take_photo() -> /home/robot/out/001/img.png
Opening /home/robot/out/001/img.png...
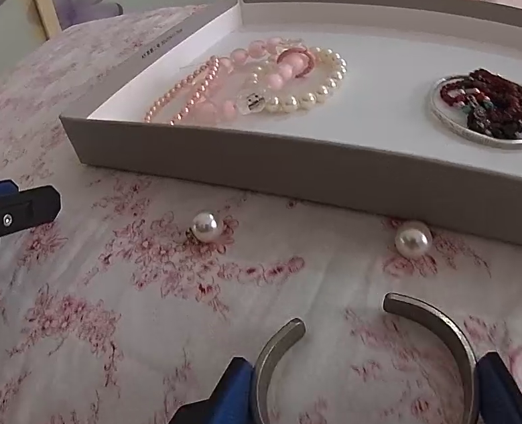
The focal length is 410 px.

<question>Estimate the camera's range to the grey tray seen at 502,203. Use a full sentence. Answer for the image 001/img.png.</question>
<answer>The distance from the camera to the grey tray seen at 502,203 is 12.4 cm.</answer>
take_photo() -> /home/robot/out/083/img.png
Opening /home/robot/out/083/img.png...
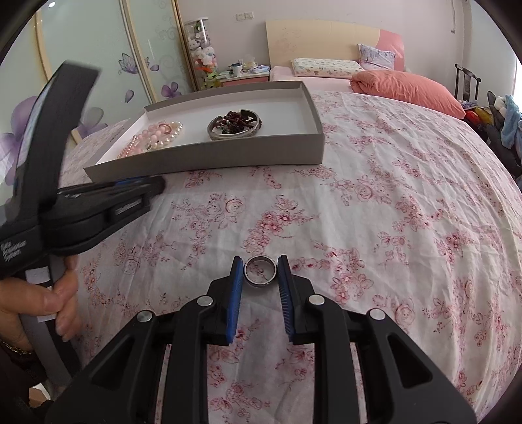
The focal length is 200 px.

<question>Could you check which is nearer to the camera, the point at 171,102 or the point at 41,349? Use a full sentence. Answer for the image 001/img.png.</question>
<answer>From the camera's viewpoint, the closer of the point at 171,102 and the point at 41,349 is the point at 41,349.</answer>
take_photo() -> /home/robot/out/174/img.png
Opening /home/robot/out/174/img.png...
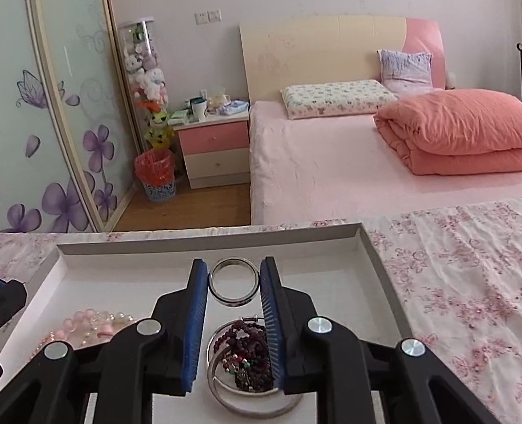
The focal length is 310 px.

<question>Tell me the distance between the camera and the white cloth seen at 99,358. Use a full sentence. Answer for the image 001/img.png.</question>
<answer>The distance between the lens and the white cloth seen at 99,358 is 14.3 cm.</answer>
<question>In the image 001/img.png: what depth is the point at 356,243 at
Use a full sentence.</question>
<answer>The range from the camera to the point at 356,243 is 15.3 cm.</answer>
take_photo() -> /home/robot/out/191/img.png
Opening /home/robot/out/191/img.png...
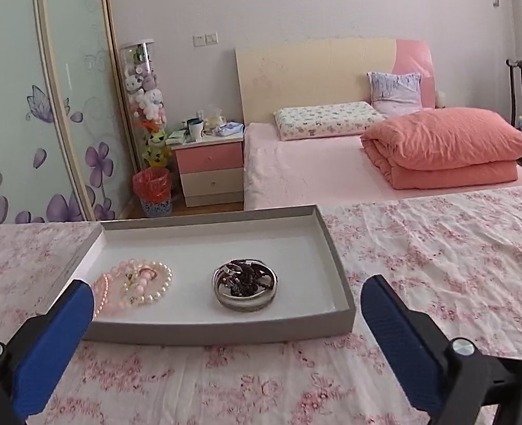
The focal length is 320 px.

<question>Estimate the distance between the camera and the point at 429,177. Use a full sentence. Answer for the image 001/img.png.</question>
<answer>The point at 429,177 is at a depth of 13.2 cm.</answer>
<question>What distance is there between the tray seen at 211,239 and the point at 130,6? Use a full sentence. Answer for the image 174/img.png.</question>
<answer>The distance from the tray seen at 211,239 to the point at 130,6 is 218.4 cm.</answer>
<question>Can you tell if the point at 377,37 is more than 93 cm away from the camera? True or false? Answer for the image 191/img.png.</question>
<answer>true</answer>
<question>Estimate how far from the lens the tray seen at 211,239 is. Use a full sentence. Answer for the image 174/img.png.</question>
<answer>The distance from the camera to the tray seen at 211,239 is 29.3 cm.</answer>
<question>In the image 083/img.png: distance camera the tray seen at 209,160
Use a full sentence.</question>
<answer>The distance from the camera to the tray seen at 209,160 comes out to 19.4 cm.</answer>
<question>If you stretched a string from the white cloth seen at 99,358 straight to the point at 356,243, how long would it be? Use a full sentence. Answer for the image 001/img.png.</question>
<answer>The straight-line distance between the white cloth seen at 99,358 and the point at 356,243 is 10.9 cm.</answer>
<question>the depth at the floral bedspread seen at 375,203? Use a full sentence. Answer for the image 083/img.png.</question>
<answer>Judging by eye, the floral bedspread seen at 375,203 is 15.3 cm from the camera.</answer>
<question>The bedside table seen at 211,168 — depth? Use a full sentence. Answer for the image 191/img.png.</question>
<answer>In camera coordinates, the bedside table seen at 211,168 has a depth of 208.0 cm.</answer>
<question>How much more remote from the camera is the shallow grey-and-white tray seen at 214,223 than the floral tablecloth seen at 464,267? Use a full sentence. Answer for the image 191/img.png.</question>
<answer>The difference in camera distance, the shallow grey-and-white tray seen at 214,223 minus the floral tablecloth seen at 464,267, is 12.2 cm.</answer>
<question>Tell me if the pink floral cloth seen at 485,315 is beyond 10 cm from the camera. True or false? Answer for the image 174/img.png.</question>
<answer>true</answer>
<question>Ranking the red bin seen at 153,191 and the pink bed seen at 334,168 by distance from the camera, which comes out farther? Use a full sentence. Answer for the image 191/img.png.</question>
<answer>Comparing how far the red bin seen at 153,191 and the pink bed seen at 334,168 are from the camera, the farther is the red bin.</answer>
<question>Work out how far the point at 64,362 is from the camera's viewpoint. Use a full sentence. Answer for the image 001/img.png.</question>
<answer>The z-distance from the camera to the point at 64,362 is 14.5 cm.</answer>
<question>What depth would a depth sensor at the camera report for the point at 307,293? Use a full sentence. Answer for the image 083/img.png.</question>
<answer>The z-distance from the camera to the point at 307,293 is 8.1 cm.</answer>
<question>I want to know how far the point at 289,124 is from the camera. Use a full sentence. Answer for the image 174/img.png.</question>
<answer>Along the camera's viewing axis, the point at 289,124 is 159.5 cm out.</answer>
